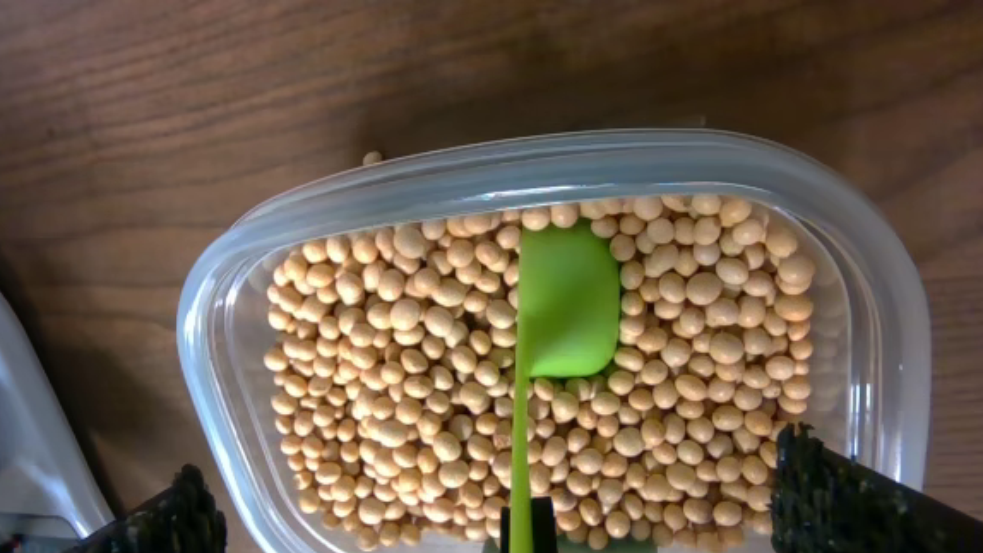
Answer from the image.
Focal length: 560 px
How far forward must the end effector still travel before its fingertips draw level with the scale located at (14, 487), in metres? The scale located at (14, 487) is 0.131 m ahead.
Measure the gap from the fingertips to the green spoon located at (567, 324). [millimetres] I'd put it at 52 mm.
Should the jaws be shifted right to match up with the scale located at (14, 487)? No
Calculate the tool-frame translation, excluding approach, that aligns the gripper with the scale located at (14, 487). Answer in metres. Shift 0.223 m left and 0.119 m down.
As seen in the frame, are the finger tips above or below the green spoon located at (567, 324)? The finger tips appear below the green spoon located at (567, 324) in the frame.
